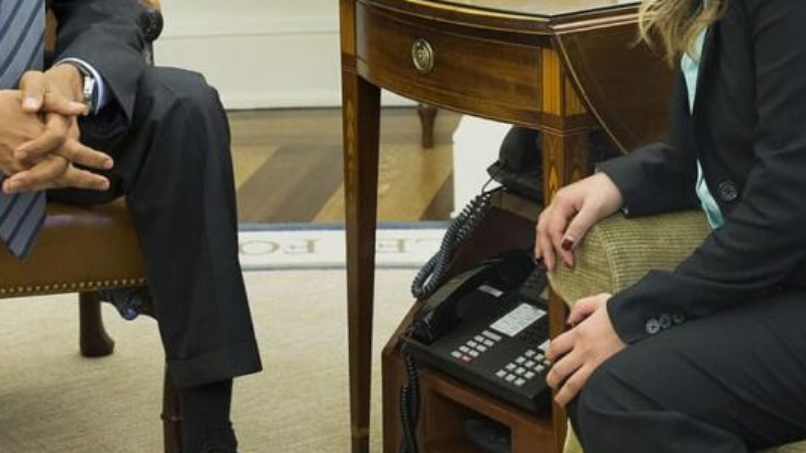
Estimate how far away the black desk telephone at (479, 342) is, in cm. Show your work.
Edges: (525, 251), (525, 411)
True size parallel to the image plane ≈ 20.7 cm
Apparent size = 411 - 251 = 160 px
Focal length ≈ 2050 px
Distance = focal length × true size / apparent size = 2050 × 20.7 / 160 = 265.2 cm
